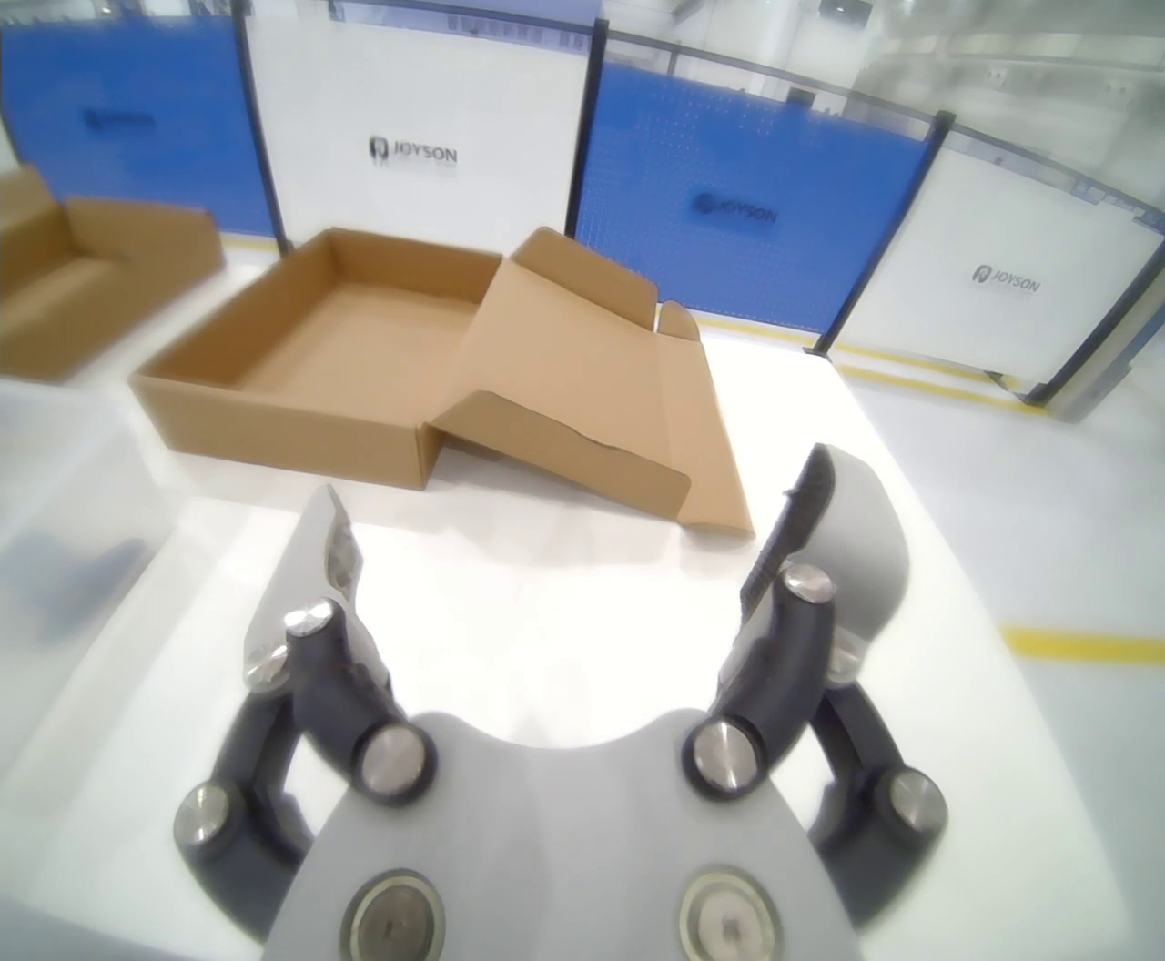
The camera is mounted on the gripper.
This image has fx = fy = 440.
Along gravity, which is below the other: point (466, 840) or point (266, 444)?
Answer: point (266, 444)
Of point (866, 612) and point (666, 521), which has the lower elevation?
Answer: point (666, 521)
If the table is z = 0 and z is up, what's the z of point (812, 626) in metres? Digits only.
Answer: 0.21
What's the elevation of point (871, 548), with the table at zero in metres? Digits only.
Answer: 0.21
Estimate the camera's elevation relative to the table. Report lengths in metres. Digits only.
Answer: 0.27
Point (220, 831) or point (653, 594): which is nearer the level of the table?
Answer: point (653, 594)
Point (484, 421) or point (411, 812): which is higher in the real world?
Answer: point (411, 812)
